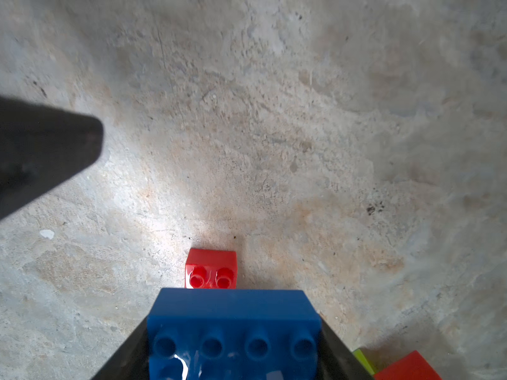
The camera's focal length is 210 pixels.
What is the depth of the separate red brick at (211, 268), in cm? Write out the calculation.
True span ~ 3.3 cm
Edge pixels: (185, 268), (237, 268)
Span in pixels = 237 - 185 = 52 px
Depth = focal length * true span / span in pixels = 210 * 3.3 / 52 = 13.3 cm
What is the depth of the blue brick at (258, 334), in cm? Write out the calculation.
True span ~ 6.1 cm
Edge pixels: (148, 334), (319, 334)
Span in pixels = 319 - 148 = 171 px
Depth = focal length * true span / span in pixels = 210 * 6.1 / 171 = 7.5 cm
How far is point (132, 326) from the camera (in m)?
0.17
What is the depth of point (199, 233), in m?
0.15
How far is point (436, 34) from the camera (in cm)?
11.9
